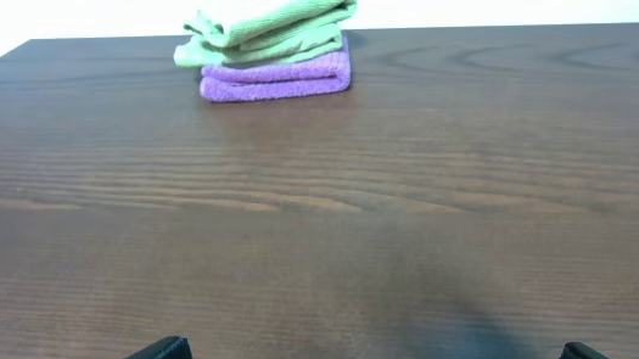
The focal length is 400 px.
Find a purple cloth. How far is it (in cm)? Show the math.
Position in the image: (317, 77)
Edges: (200, 94), (349, 62)
Apparent size = sqrt((349 - 200)**2 + (94 - 62)**2) = 152 px
Actual size ~ 15.5 cm
Depth = focal length * actual size / apparent size = 400 * 15.5 / 152 = 40.8 cm
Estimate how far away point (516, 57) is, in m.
0.450
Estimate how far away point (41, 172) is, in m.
0.342
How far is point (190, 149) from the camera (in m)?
0.355
